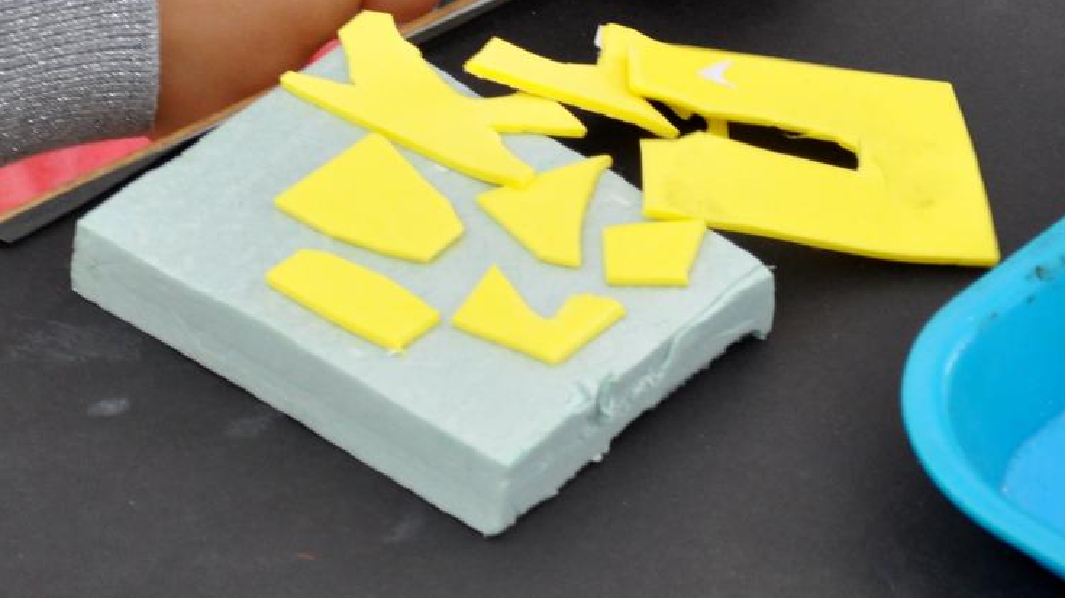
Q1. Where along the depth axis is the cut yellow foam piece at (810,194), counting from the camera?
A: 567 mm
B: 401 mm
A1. A

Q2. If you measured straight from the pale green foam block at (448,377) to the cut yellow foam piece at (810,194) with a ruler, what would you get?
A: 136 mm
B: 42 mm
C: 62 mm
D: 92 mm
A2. D

